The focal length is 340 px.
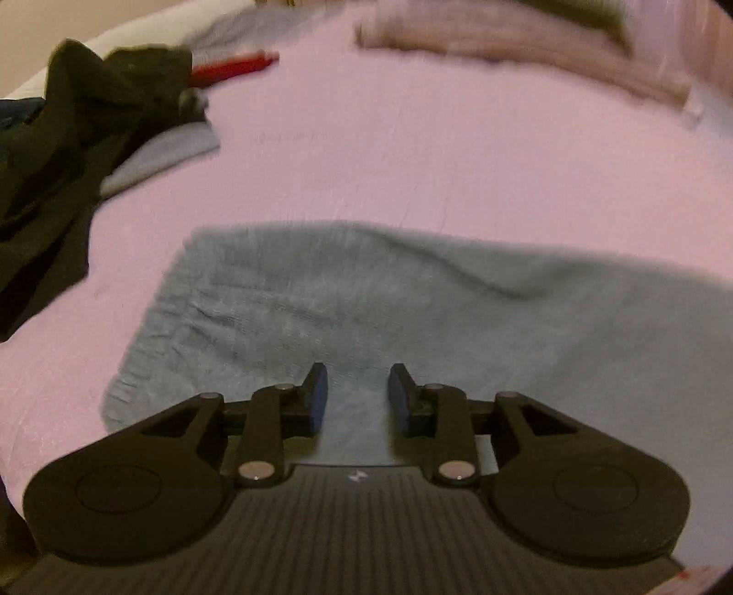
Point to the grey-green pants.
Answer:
(412, 311)

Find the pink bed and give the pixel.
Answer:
[412,151]

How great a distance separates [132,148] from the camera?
1.251 feet

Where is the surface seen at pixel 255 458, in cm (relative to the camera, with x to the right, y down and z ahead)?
(-2.4, 3.4, 6.7)

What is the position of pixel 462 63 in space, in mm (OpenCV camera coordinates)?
(186, -455, 512)

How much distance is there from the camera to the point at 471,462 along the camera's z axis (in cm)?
6.6

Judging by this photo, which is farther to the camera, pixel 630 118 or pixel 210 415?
pixel 630 118

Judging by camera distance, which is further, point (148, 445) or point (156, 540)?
point (148, 445)

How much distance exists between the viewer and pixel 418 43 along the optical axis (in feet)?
1.771

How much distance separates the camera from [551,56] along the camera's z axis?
46.6 centimetres

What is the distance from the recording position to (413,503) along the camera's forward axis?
0.055m

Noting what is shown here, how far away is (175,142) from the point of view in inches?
15.22

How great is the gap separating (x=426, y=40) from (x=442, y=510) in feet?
2.444

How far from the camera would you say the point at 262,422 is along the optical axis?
3.28 inches

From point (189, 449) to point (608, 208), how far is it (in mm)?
366

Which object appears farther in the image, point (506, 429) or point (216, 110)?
point (216, 110)

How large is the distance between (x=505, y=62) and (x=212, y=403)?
2.419 ft

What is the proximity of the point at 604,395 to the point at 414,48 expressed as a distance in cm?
70.8

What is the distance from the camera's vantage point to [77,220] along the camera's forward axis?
308mm
